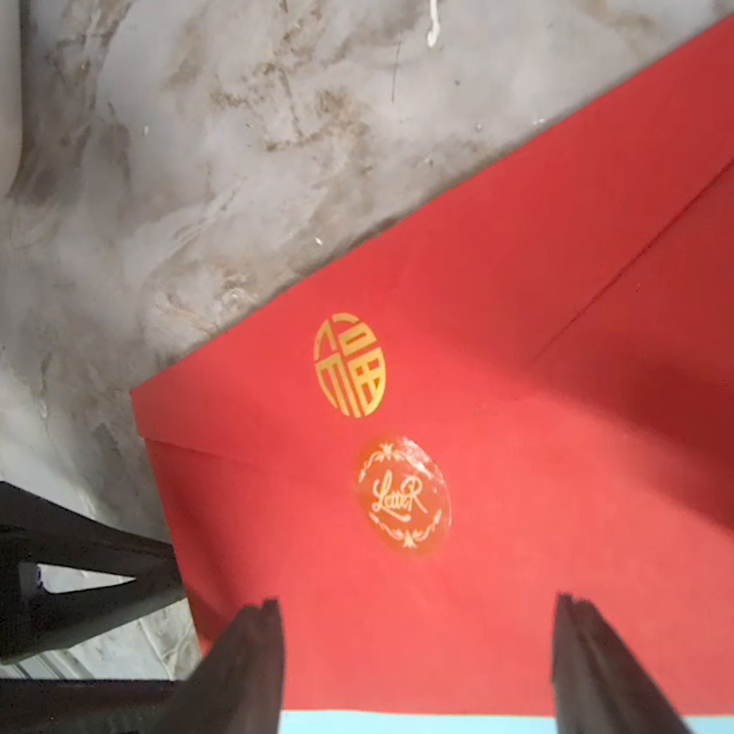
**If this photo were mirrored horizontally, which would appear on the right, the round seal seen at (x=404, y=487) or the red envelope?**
The round seal.

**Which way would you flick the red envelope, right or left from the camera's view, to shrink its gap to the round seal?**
Left.

